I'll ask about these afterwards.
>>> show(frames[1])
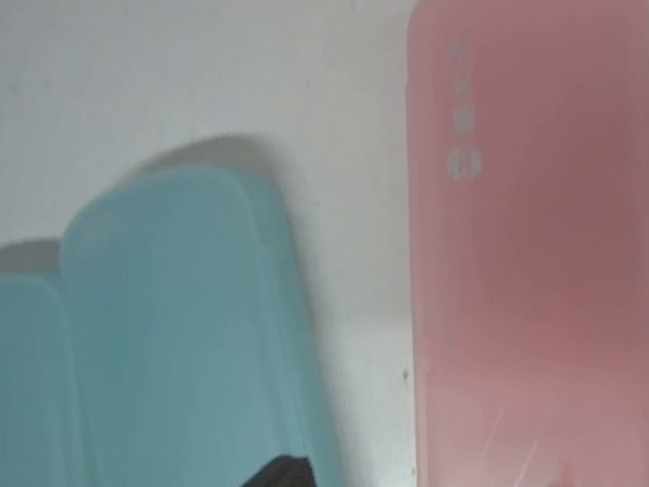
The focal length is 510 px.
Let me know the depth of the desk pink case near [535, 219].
About 14.1 centimeters.

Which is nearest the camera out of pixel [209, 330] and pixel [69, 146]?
Pixel [209, 330].

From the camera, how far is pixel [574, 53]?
About 12.9 centimeters.

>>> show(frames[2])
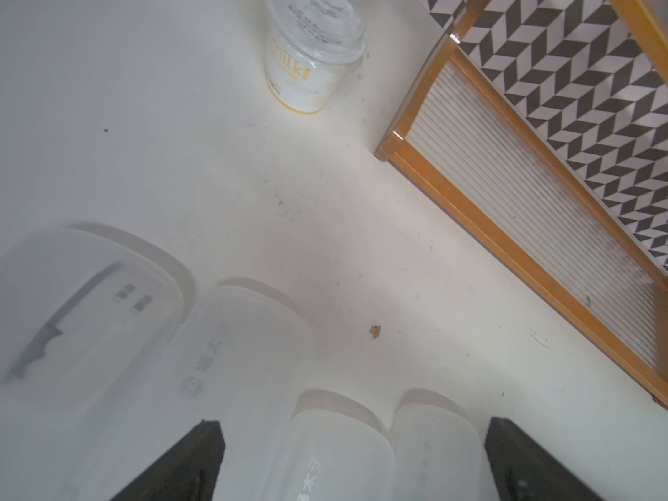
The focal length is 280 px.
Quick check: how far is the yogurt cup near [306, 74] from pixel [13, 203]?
About 18.3 centimeters.

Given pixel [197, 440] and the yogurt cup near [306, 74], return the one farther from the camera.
The yogurt cup near [306, 74].

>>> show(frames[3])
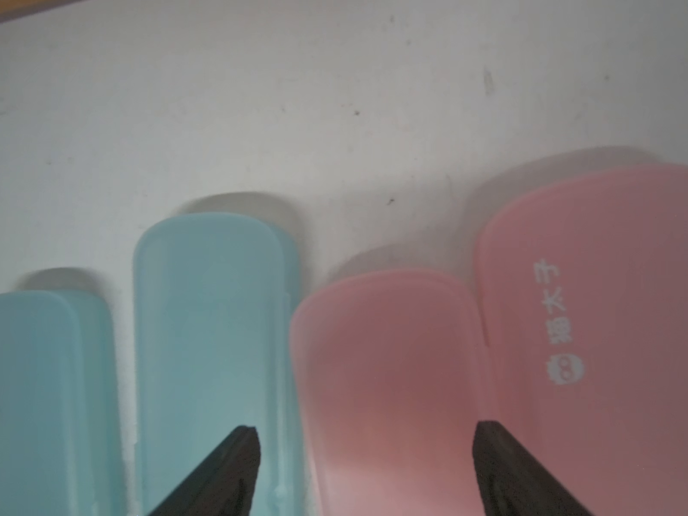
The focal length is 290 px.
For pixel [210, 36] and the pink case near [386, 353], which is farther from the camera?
Pixel [210, 36].

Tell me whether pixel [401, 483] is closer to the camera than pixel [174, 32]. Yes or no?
Yes.

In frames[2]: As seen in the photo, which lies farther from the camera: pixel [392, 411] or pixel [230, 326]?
Pixel [392, 411].

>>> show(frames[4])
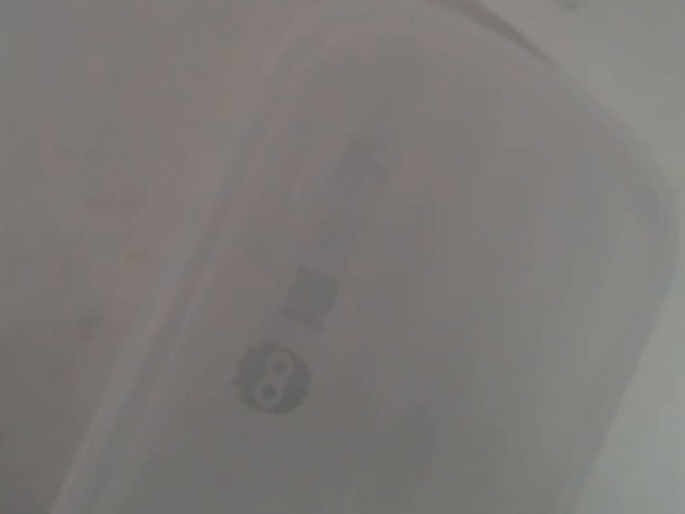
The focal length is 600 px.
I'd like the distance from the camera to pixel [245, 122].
About 9.9 centimeters.

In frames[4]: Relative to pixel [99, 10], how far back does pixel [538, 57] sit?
About 2.8 centimeters.

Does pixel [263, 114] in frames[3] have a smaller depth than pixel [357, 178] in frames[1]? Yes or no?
Yes.

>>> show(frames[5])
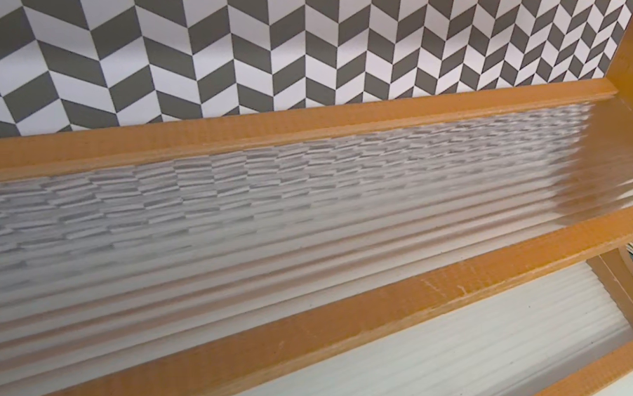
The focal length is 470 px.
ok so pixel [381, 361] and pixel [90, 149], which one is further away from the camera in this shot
Pixel [381, 361].

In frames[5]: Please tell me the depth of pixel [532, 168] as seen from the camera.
About 27.2 centimeters.

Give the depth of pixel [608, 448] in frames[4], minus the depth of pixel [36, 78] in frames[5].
-22.8 centimeters.

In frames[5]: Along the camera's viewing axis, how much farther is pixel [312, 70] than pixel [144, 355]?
About 18.9 centimeters.

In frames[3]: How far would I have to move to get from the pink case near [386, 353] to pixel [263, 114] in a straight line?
About 11.4 centimeters.

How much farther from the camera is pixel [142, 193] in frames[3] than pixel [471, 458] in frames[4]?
2.7 centimeters.

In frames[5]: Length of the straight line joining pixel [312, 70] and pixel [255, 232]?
About 18.9 centimeters.

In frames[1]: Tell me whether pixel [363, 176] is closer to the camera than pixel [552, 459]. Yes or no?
No.

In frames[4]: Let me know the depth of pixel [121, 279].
About 9.4 centimeters.

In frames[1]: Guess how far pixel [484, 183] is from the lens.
About 14.6 centimeters.

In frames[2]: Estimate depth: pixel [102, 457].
About 13.3 centimeters.

